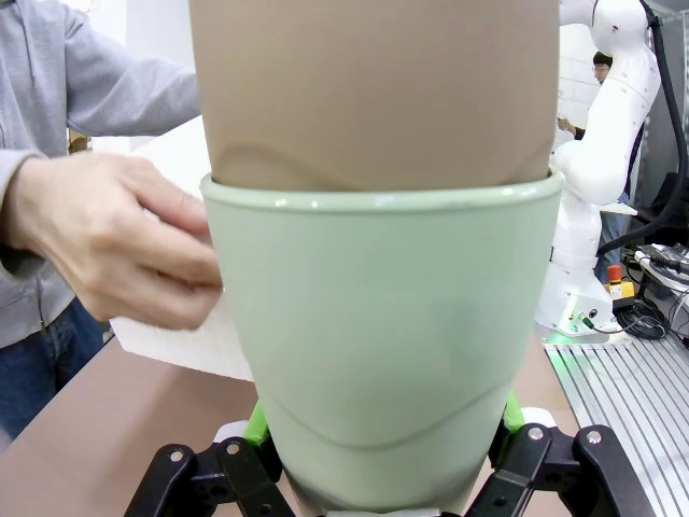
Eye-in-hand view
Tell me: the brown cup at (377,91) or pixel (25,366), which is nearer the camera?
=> Looks like the brown cup at (377,91).
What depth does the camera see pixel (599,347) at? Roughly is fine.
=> The depth is 71 centimetres.
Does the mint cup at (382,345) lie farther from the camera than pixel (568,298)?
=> no
